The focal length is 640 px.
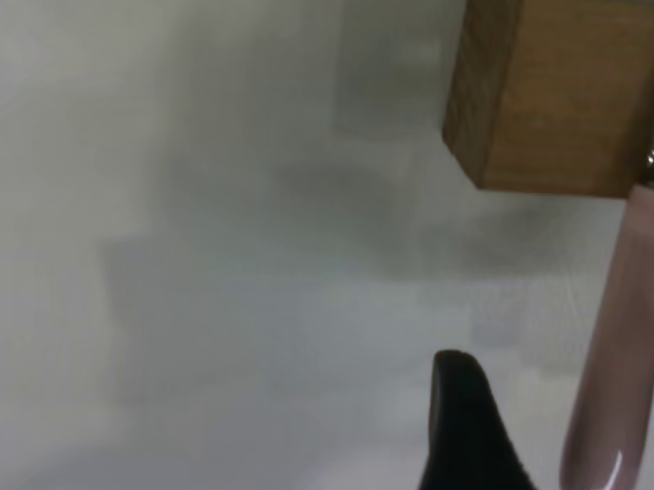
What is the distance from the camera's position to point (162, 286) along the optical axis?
0.145 m

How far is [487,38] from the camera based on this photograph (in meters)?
0.111

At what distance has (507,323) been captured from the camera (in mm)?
155

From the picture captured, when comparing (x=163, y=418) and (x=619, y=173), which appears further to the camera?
(x=163, y=418)

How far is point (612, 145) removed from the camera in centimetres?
10.6

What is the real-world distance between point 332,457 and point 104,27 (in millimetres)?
117

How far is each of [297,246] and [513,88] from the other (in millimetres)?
59

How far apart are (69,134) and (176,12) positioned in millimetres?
33

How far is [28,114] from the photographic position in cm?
12.8

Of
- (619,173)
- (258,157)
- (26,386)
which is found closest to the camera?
(619,173)

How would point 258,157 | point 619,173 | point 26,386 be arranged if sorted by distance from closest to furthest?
point 619,173 → point 258,157 → point 26,386

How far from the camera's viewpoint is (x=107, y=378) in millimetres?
155

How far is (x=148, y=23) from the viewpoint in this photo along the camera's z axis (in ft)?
0.399

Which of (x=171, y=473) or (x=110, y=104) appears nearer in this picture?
(x=110, y=104)

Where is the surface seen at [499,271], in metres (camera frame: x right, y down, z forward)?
(0.040, 0.006, 0.148)

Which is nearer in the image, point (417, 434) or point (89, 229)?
point (89, 229)

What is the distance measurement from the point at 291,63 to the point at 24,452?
0.118 meters

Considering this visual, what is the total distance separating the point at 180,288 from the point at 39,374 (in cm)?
4.1

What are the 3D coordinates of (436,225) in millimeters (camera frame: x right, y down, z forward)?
(24, -4, 142)

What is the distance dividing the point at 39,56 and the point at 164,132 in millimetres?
26

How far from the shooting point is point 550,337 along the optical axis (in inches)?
6.18

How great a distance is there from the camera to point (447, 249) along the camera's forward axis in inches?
5.72

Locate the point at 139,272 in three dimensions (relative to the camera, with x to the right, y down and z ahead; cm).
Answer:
(-4.2, 0.6, 14.3)
